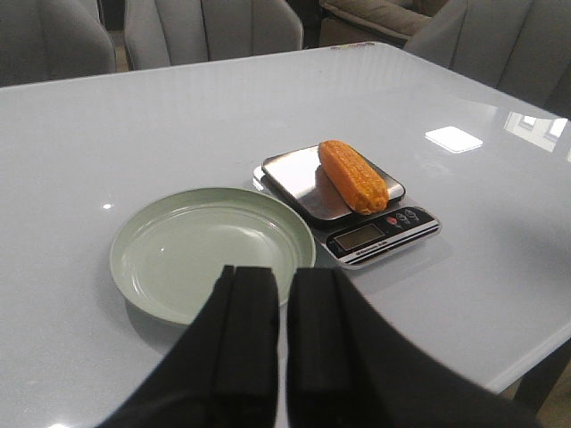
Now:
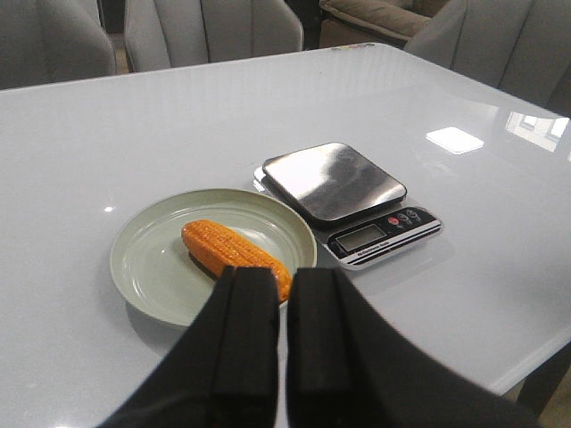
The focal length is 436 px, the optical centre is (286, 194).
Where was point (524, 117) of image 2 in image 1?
[522, 117]
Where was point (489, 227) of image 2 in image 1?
[487, 227]
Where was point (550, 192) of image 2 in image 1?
[548, 192]
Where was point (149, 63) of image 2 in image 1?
[149, 61]
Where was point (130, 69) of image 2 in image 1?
[130, 67]
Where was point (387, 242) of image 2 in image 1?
[385, 241]
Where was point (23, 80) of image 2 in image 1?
[23, 78]
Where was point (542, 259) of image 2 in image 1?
[540, 258]
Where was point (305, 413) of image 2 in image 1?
on the gripper
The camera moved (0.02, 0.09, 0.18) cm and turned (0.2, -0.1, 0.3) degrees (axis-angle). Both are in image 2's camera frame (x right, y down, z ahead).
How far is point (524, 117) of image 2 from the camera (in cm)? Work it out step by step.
In image 1: (522, 117)
Lens distortion: small
With the camera's turn undone = (522, 117) rotated by (-0.2, 0.1, -0.3) degrees = (522, 117)
Shift in x = 522 - 524 = -2 px, too small to triangulate
Depth: about 81.8 cm
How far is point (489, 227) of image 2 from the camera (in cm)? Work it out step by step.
In image 1: (487, 227)
Lens distortion: small
With the camera's turn undone = (487, 227) rotated by (-0.2, 0.1, -0.3) degrees = (488, 228)
Shift in x = 488 - 489 = -1 px, too small to triangulate
Depth: about 53.5 cm
